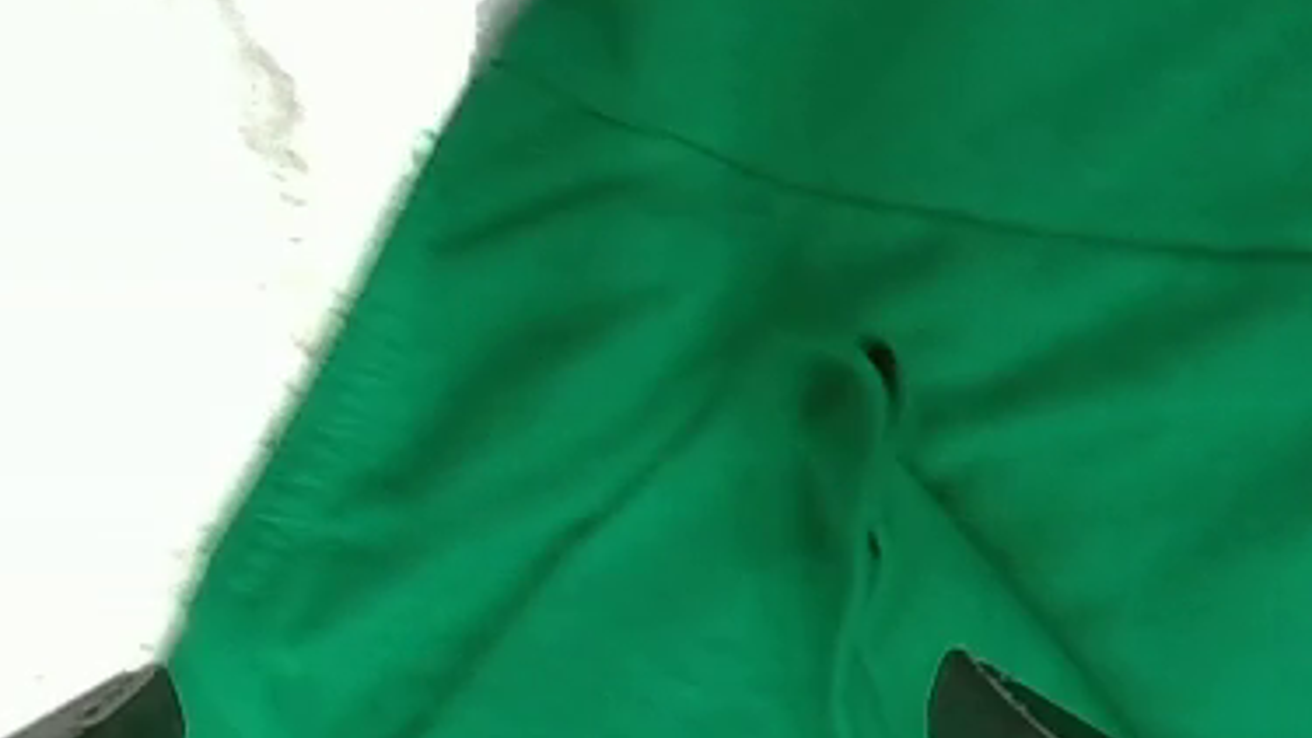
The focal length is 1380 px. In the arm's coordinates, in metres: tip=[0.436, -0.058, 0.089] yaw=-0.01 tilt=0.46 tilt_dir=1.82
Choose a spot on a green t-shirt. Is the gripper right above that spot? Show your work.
Green t-shirt: at (1054, 204)
Going straight down, the gripper lands at: (612, 447)
Gap right in the picture ≈ 0.061 m
Gap up in the picture ≈ 0.041 m
Picture right, in the arm's axes = (cos(yaw), sin(yaw)) = (cos(-0.01), sin(-0.01)) = (1.000, -0.010)
Picture up, in the arm's axes = (-sin(yaw), cos(yaw)) = (0.010, 1.000)
Move = gap right × picture right + gap up × picture up = 0.061 × (1.000, -0.010) + 0.041 × (0.010, 1.000) = (0.061, 0.040) m
Goal = tip + move = (0.436, -0.058) + (0.061, 0.040) = (0.497, -0.018) m
Length of the move = √(0.061² + 0.040²) = 0.073 m
Lined up (within 0.02 m)? 0.073 ≥ 0.02, so no
